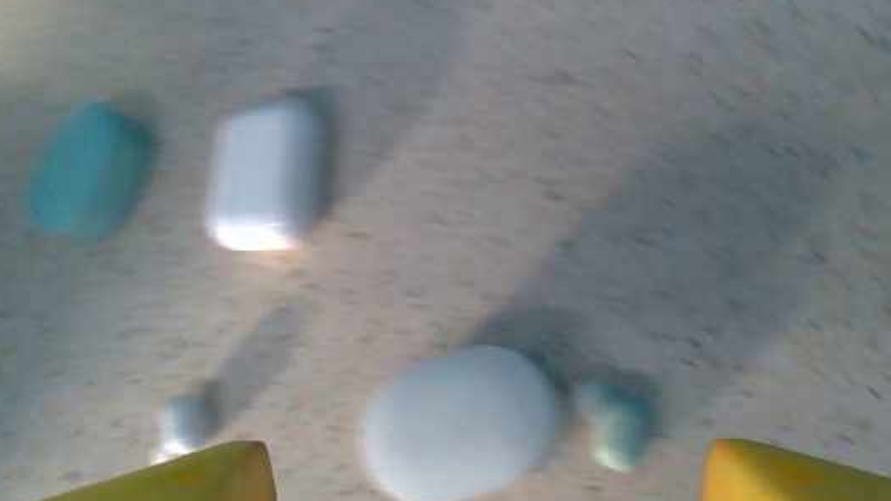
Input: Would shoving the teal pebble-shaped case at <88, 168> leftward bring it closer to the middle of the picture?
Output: No
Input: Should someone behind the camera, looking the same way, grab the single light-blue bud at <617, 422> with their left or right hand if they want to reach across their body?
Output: Left
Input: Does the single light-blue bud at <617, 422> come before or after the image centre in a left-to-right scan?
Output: After
